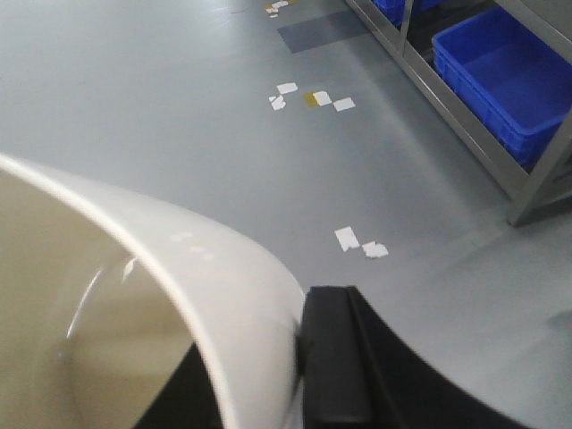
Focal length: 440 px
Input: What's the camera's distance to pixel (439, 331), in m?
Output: About 1.037 m.
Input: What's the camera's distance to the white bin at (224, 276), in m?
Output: About 0.111 m.
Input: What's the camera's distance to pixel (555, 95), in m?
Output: About 1.202 m.
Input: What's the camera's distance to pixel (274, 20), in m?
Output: About 1.810 m.
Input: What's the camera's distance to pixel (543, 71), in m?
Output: About 1.238 m.
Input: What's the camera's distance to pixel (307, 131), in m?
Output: About 1.445 m.
